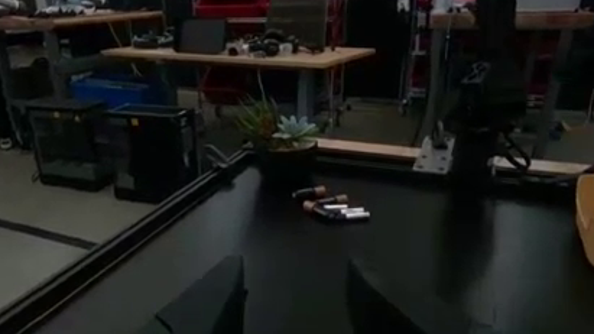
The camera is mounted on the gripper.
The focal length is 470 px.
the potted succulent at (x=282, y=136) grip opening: 109 mm
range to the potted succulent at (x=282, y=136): 682 mm
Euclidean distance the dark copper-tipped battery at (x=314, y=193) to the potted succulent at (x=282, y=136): 94 mm
